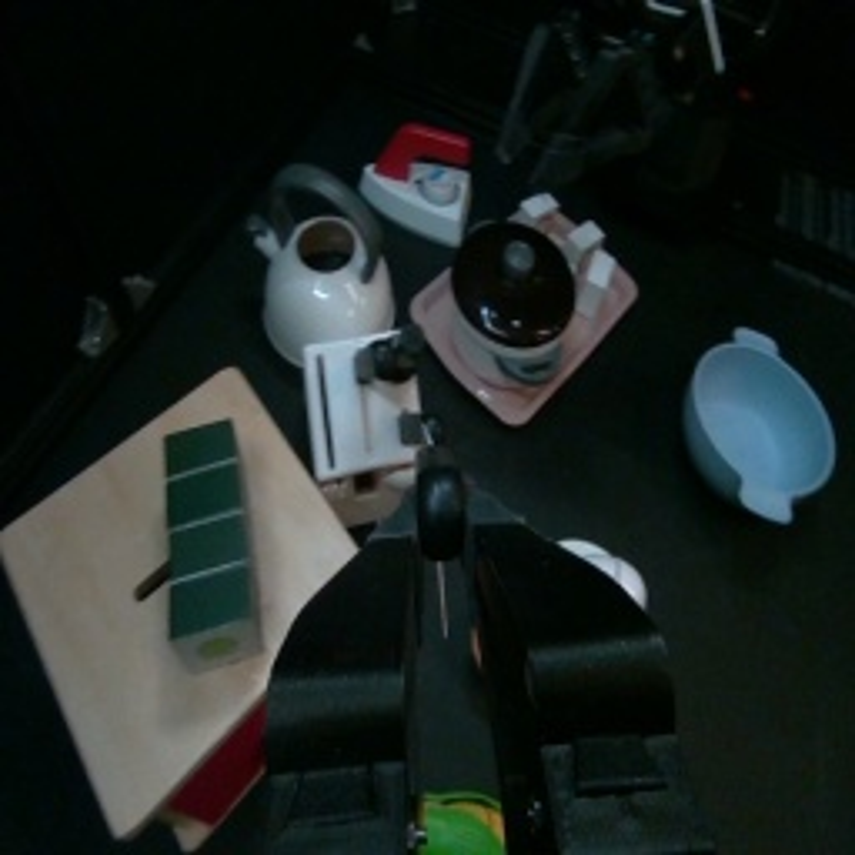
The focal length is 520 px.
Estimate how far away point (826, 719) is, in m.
0.394
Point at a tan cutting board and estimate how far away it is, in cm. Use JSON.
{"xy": [118, 619], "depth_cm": 26.9}
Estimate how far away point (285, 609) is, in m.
0.283
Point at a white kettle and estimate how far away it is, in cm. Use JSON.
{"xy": [318, 285], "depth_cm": 45.2}
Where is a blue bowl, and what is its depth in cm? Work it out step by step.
Pixel: (756, 422)
Edges: (701, 476), (811, 384)
Size in pixels = √((811 - 701)² + (476 - 384)²) = 143 px
Physical size ≈ 12.9 cm
Depth = focal length · physical size / size in pixels = 520 · 12.9 / 143 = 46.9 cm
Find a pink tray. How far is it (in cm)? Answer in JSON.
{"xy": [606, 318], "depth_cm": 54.6}
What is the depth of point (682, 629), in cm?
41.3
